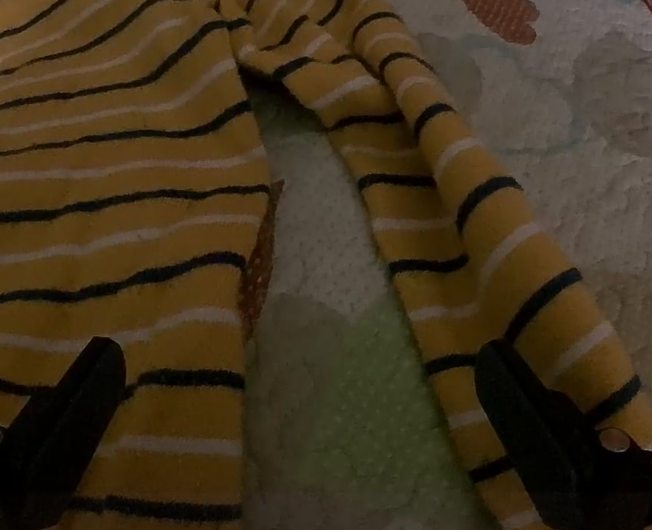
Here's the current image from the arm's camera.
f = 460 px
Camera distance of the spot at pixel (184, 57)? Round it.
20 centimeters
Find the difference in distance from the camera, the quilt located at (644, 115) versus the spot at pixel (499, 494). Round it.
9 centimeters
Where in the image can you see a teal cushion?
teal cushion not found
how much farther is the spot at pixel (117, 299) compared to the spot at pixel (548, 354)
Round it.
3 centimeters
